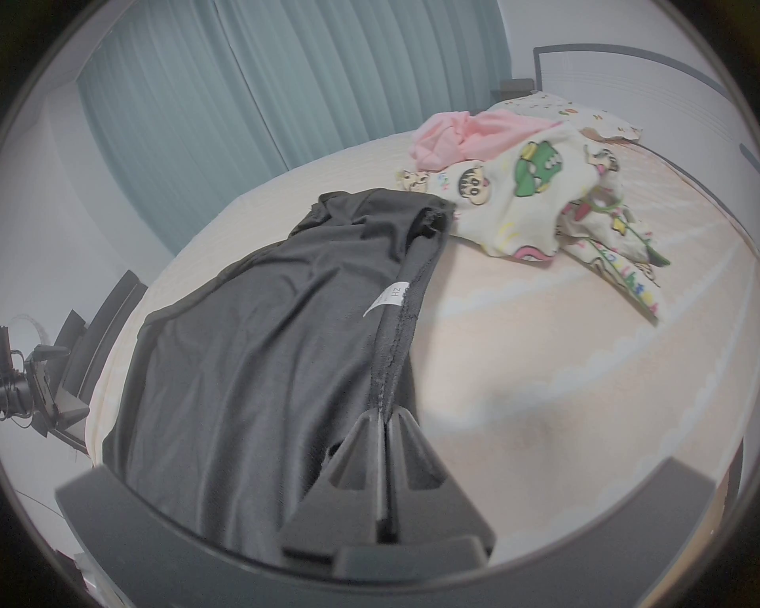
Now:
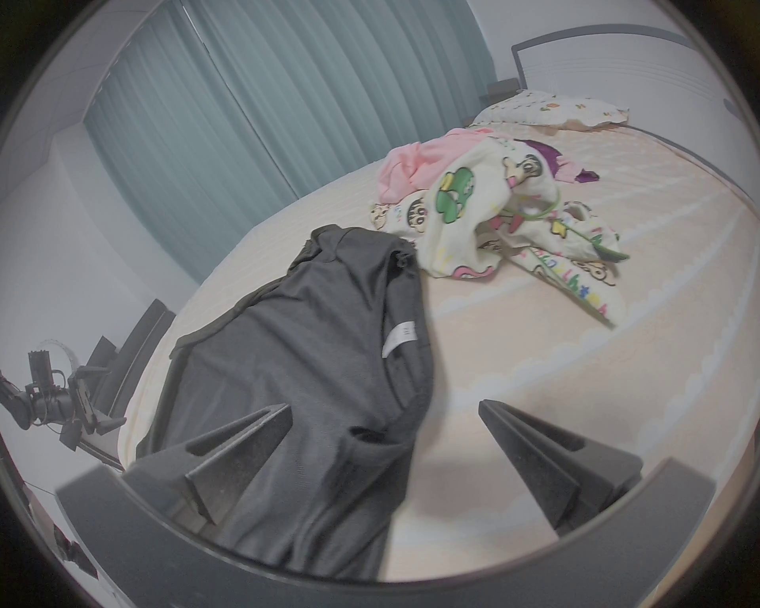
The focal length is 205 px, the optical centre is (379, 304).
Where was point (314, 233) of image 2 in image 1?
[321, 197]
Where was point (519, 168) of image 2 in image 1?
[601, 158]
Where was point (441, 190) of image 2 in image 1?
[522, 159]
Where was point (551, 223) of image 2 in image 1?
[612, 219]
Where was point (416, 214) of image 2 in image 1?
[469, 184]
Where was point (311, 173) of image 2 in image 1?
[306, 145]
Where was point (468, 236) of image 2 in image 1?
[554, 214]
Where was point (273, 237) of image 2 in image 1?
[263, 204]
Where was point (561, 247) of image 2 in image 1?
[619, 244]
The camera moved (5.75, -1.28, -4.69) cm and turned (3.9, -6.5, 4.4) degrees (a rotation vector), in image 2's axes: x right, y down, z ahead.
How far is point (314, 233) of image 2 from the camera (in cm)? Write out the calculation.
Match in image 1: (321, 197)
Lens distortion: too large to triangulate
Depth: about 40.1 cm
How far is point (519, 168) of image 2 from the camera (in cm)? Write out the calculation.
Match in image 1: (601, 158)
Lens distortion: too large to triangulate
Depth: about 11.6 cm
